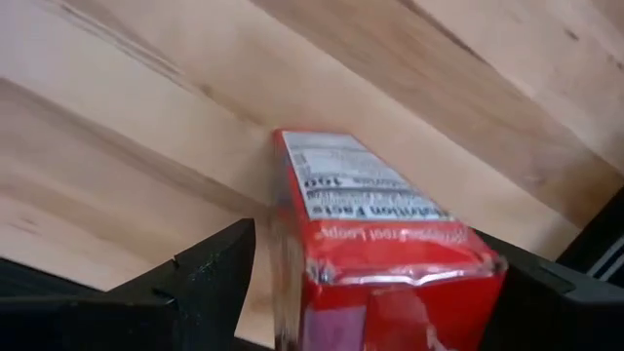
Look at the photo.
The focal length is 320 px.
Prompt: Estimate the straight-line distance from the gripper tips to the red cereal box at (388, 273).
Response: 5.1 cm.

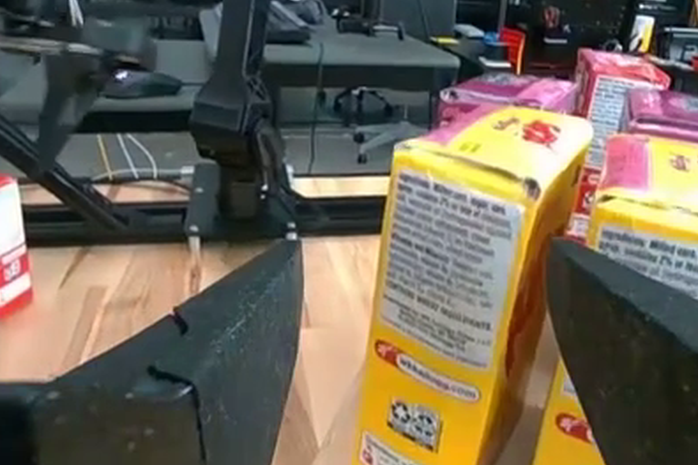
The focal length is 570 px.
Prompt: Estimate the straight-line distance from the gripper tips to the red cereal box at (610, 73).
Response: 26.5 cm.

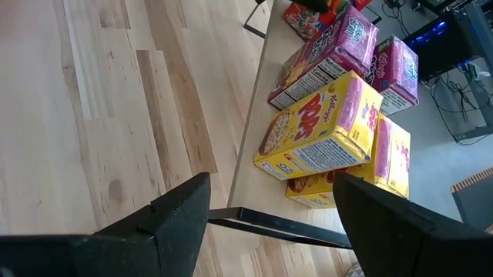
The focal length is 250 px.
Prompt: Estimate the straight-line distance from the gripper tips to the magenta Raisin Bran box at (336, 53).
Response: 16.1 cm.

